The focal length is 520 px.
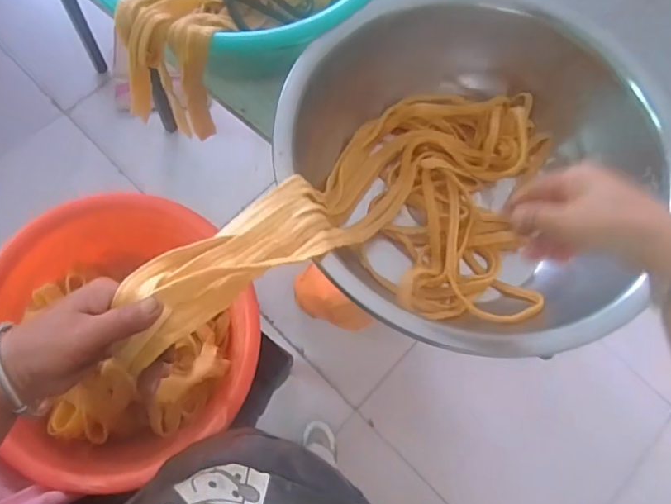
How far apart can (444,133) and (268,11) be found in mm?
292

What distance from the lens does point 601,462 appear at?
138.3cm

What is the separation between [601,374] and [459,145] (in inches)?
37.90

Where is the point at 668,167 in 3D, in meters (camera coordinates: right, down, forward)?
(0.373, -0.097, 0.611)

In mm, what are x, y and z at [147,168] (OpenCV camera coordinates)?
(-529, -236, 1412)

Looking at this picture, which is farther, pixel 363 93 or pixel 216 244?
pixel 363 93

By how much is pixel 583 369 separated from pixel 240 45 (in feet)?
4.091

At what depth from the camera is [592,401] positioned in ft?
4.644

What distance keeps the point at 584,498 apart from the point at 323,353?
2.479 feet

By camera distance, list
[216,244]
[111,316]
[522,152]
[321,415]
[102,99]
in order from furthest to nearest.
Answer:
[102,99]
[321,415]
[522,152]
[216,244]
[111,316]

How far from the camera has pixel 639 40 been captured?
2.507 feet

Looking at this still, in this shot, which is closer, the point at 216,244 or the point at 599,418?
the point at 216,244

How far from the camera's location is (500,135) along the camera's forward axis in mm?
729

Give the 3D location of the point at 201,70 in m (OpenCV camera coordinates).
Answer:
(-0.169, -0.228, 0.630)

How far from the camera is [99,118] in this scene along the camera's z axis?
4.796ft

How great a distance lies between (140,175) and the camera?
1.416 meters

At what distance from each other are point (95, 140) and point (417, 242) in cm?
115.0

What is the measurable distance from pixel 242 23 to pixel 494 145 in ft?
1.233

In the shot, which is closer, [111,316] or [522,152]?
[111,316]

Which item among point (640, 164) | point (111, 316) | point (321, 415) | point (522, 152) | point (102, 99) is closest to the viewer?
point (111, 316)

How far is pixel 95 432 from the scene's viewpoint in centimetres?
74.6

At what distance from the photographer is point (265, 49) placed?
0.643 meters

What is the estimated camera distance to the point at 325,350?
1.337 metres
